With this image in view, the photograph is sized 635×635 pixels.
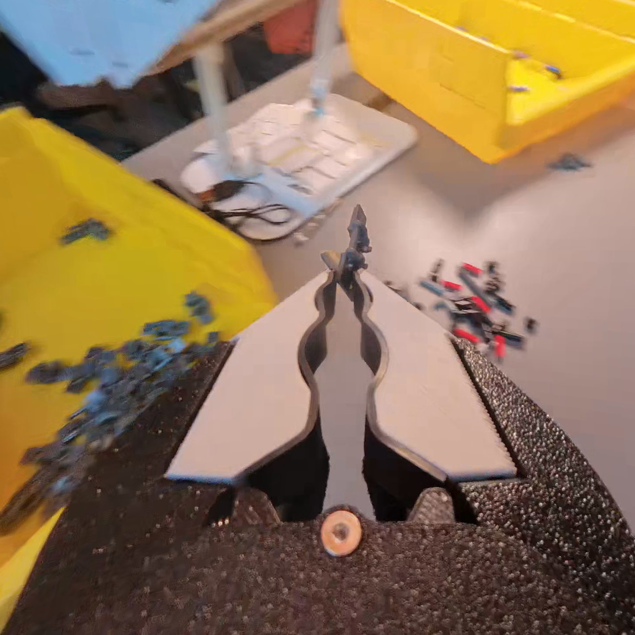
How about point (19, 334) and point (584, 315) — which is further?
point (19, 334)

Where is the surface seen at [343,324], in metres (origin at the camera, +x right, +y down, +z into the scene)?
(0.022, 0.005, 0.270)

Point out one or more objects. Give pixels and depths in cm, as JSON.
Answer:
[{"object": "divided yellow bin", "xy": [545, 27], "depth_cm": 38.6}]

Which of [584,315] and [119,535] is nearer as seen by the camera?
[119,535]

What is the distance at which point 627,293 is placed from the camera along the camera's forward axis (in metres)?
0.24

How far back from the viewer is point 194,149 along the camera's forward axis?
42.9 cm

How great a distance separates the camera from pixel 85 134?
1813mm

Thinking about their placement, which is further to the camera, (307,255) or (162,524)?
(307,255)

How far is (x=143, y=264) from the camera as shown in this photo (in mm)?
333

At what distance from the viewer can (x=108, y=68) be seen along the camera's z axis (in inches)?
7.41

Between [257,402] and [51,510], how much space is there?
0.23 meters

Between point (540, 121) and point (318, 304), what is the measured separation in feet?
1.05

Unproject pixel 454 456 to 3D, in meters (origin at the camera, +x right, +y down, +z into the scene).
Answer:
(0.027, 0.026, 0.065)

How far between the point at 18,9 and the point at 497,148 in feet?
1.10

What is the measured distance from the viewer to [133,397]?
24.8 centimetres

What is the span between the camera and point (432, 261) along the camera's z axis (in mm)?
286

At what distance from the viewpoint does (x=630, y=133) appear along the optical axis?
324mm

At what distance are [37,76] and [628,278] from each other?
1.91 metres
